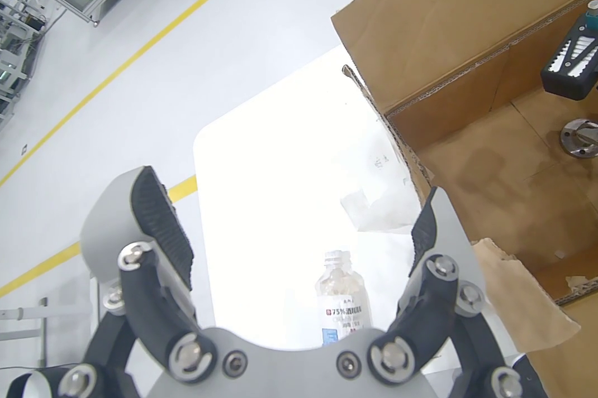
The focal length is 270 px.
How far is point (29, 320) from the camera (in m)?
1.811
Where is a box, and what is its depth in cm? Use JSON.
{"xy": [449, 43], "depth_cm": 27.3}
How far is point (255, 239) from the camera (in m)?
0.530
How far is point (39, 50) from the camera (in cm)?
376.3
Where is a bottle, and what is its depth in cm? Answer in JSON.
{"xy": [342, 299], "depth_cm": 42.6}
